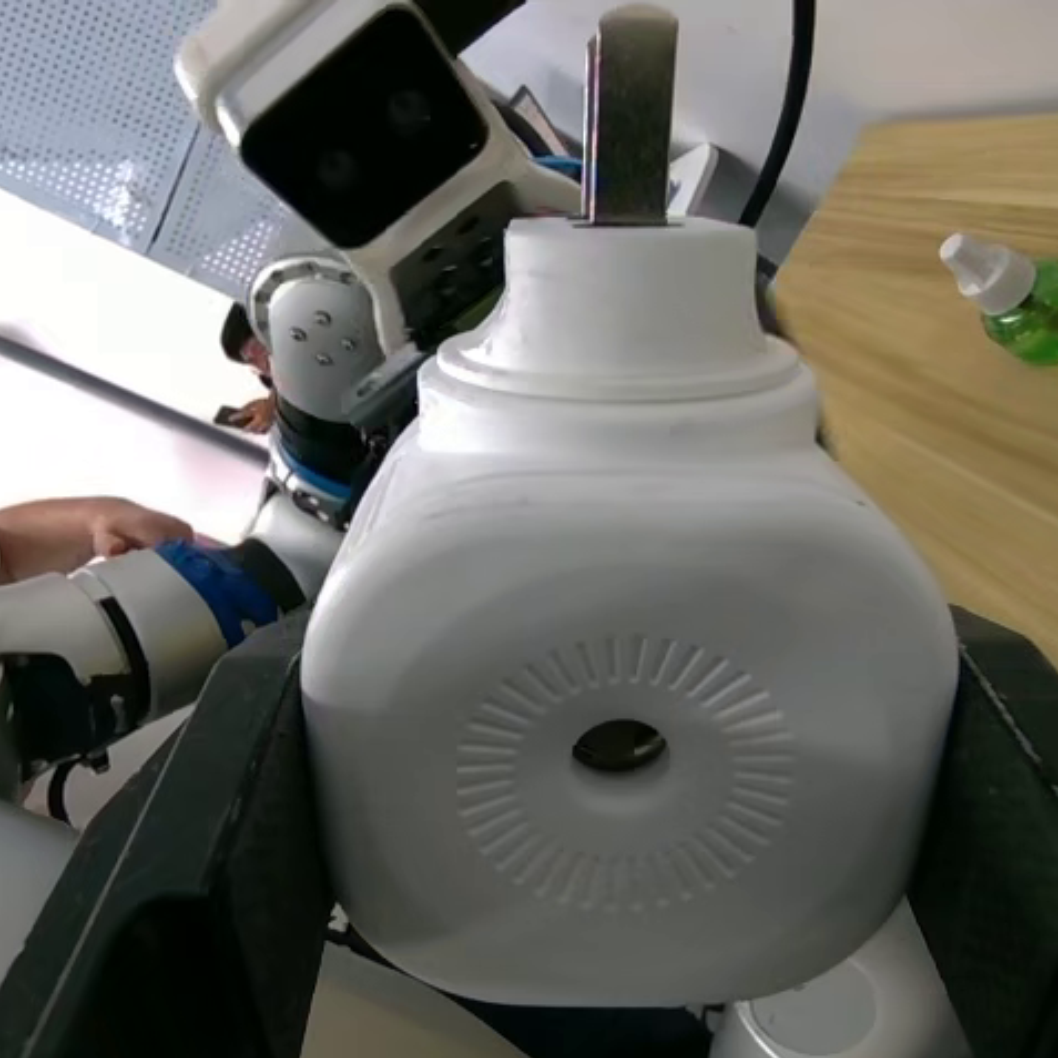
object width the small white cap:
2.6 cm
length of the small white cap:
4.4 cm
the small white cap depth from viewpoint:
39.1 cm
depth reading for the small green bottle:
39.6 cm
